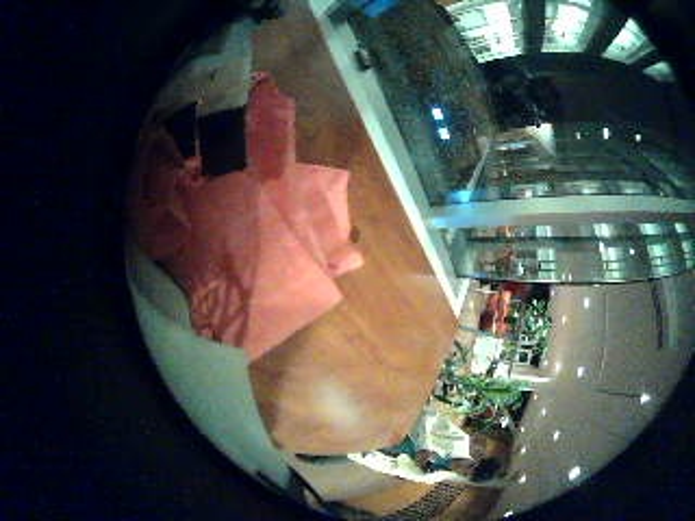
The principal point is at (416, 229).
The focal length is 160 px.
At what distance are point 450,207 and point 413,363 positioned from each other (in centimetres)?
73.8

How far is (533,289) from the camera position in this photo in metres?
4.194

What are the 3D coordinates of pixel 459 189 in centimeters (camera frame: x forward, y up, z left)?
(83.8, 21.0, -22.5)

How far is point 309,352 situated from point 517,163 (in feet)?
2.910

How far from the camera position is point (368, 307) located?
288 millimetres

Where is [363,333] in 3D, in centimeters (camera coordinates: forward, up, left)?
(27.3, -20.0, 10.3)

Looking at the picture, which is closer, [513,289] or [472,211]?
[472,211]

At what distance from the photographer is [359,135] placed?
274 mm

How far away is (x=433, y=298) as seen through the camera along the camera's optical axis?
1.612ft

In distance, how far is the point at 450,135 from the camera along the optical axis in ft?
2.202

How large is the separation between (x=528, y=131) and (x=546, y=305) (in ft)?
17.005

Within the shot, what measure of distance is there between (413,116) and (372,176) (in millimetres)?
572

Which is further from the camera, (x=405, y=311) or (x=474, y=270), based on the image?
(x=474, y=270)

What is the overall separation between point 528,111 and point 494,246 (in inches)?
28.95

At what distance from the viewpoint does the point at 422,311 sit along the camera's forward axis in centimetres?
44.0

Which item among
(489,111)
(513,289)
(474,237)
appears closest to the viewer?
(489,111)

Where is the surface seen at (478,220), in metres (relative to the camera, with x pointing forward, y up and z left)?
(0.775, 0.045, -0.306)

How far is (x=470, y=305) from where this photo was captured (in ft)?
10.431

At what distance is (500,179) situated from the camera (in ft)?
2.303

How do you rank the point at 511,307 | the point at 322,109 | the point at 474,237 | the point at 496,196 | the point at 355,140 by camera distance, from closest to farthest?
the point at 322,109, the point at 355,140, the point at 496,196, the point at 474,237, the point at 511,307

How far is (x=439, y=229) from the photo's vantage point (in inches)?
39.64

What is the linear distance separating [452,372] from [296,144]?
1237 millimetres

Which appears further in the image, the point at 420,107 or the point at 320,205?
the point at 420,107
